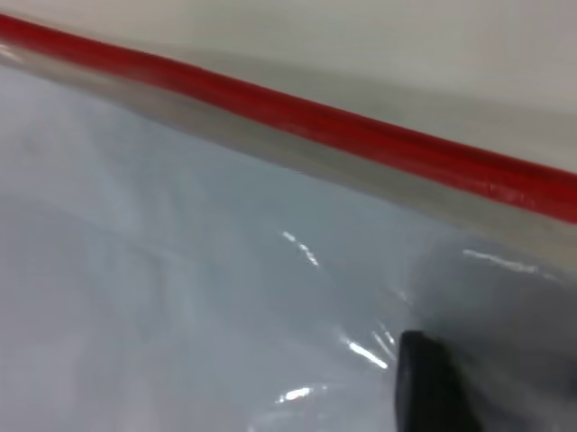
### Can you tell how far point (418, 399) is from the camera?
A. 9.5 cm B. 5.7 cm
A

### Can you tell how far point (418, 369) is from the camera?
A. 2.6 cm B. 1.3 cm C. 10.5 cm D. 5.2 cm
C

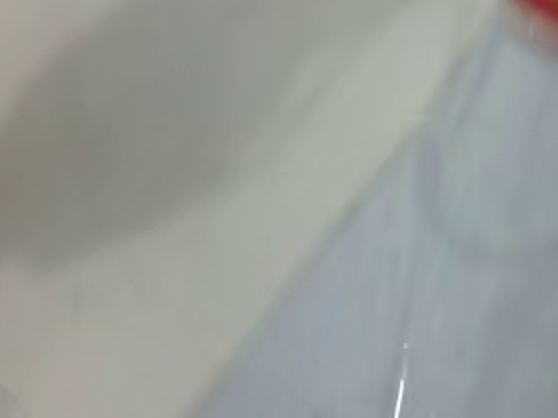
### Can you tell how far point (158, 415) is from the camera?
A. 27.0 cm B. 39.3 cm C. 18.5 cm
B

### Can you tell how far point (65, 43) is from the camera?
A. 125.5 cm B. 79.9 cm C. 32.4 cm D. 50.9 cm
D

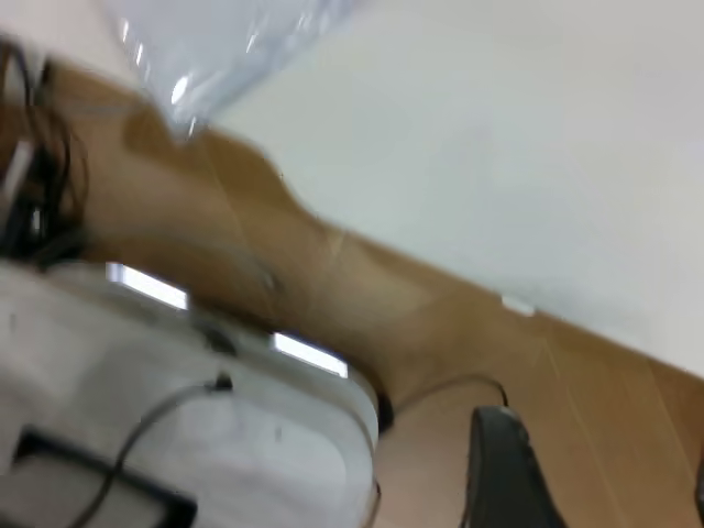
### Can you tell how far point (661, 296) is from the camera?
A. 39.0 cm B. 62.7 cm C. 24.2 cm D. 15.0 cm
A

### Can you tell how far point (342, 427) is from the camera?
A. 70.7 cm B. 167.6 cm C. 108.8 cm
A

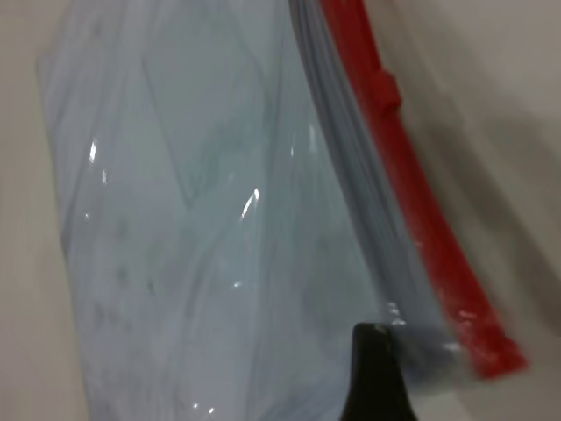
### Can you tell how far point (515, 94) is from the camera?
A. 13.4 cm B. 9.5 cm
A

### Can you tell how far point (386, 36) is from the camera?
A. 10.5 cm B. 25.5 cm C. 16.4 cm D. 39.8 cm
C

